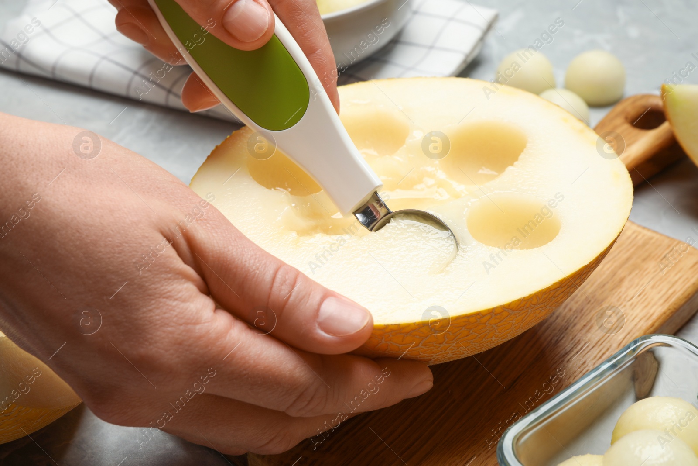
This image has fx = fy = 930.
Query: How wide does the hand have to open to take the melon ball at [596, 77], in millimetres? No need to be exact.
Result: 25
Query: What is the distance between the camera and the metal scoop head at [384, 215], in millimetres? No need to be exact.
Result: 284
